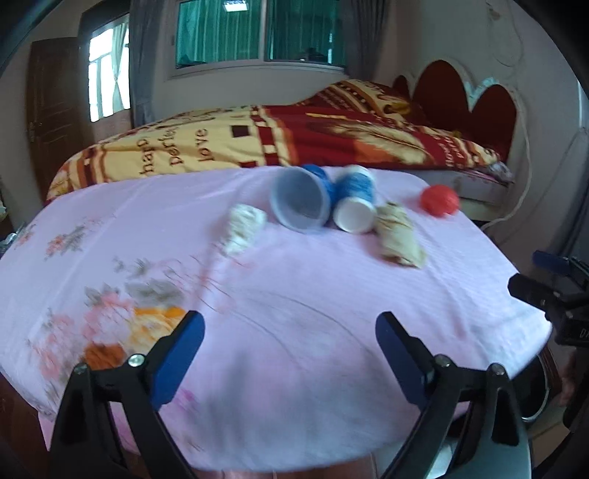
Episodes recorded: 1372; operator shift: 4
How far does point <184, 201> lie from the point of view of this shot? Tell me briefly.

I'd estimate 36.7 cm.

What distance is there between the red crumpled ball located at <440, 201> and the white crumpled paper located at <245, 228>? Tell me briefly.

Close to 32.7 cm.

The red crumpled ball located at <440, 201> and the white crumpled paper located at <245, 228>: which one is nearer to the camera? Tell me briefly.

The white crumpled paper is closer to the camera.

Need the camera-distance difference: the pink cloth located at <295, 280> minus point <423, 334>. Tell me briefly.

Around 5.8 cm deeper.

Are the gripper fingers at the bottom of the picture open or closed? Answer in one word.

Open

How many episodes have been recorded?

1372 episodes have been recorded.

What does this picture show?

It shows a bedroom with small items on a cloth-covered table in front of a bed, seen from behind a robot-style gripper.

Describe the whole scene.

A table covered with a pale floral cloth holds a few small items, including a crumpled white item, a roll of tape, a blue and white cylinder and a red crumpled item. Behind it is a bed with a red and yellow patterned cover, with a curtained window above. Dark gripper fingers reach in from the bottom of the picture.

